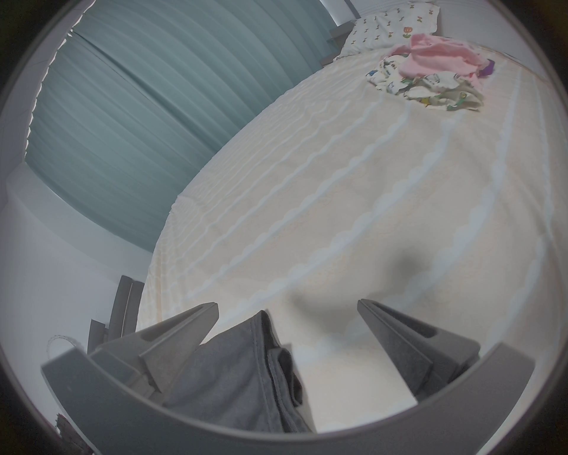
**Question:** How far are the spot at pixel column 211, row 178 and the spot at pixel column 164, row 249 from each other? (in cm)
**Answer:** ~37.1 cm

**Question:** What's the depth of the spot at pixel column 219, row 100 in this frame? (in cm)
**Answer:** Around 94.7 cm.

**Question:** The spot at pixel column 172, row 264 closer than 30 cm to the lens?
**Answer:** no

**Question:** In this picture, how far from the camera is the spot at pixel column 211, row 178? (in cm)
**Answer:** Approximately 62.5 cm.

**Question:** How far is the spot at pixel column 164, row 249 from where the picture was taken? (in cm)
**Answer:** Approximately 55.3 cm.

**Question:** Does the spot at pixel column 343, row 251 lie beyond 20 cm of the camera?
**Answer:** no

